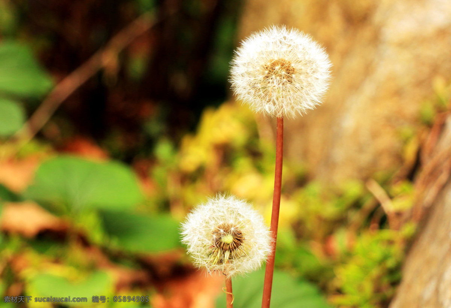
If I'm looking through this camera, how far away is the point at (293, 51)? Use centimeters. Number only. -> 18.7
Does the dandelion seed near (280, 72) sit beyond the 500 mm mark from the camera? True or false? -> False
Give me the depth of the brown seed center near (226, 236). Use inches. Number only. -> 7.0
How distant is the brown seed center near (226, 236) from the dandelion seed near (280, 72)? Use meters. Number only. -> 0.073
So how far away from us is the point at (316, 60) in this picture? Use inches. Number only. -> 7.4
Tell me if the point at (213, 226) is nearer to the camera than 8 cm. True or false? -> False
